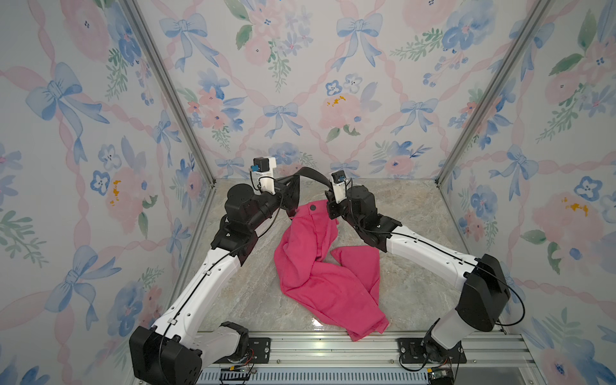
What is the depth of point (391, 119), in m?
1.008
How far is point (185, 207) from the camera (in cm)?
104.4
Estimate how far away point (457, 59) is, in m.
0.834
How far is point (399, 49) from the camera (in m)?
0.817
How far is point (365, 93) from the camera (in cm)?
92.5
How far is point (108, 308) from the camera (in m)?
0.647
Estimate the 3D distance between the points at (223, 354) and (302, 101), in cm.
88.0
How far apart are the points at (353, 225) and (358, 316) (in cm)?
34.6
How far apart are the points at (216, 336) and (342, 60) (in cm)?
92.8
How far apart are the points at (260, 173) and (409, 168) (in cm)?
90.9
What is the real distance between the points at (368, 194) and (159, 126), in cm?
77.8
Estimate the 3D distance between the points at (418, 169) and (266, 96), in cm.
81.6
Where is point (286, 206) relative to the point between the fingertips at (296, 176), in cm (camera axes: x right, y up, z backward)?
-2.2, -8.4, 6.6
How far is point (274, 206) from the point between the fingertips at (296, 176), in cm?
12.3
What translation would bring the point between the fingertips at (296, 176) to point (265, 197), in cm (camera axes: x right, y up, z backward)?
-7.3, -6.2, 8.0
